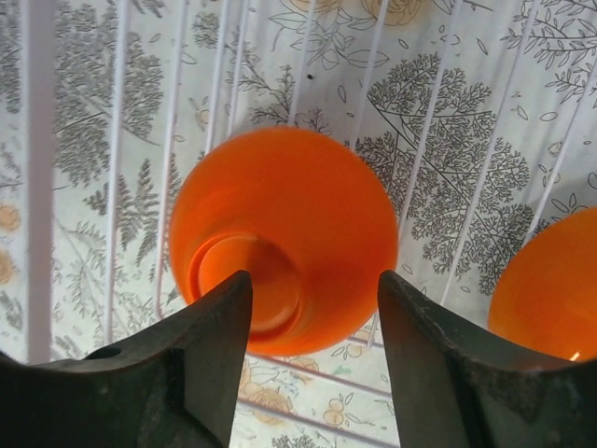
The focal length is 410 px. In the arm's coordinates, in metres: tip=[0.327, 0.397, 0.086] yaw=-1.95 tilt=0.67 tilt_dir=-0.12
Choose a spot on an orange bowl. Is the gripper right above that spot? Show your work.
Orange bowl: at (284, 214)
Going straight down, the gripper lands at: (314, 278)
Gap right in the picture ≈ -0.012 m
Gap up in the picture ≈ 0.023 m
Picture right, in the arm's axes = (cos(yaw), sin(yaw)) = (cos(-1.95), sin(-1.95)) = (-0.370, -0.929)
Picture up, in the arm's axes = (-sin(yaw), cos(yaw)) = (0.929, -0.370)
Move = gap right × picture right + gap up × picture up = -0.012 × (-0.370, -0.929) + 0.023 × (0.929, -0.370) = (0.026, 0.003) m
New position = tip + move = (0.327, 0.397) + (0.026, 0.003) = (0.353, 0.400) m
Length of the move = √(0.026² + 0.003²) = 0.026 m
Lined up (within 0.02 m)? 0.026 ≥ 0.02, so no
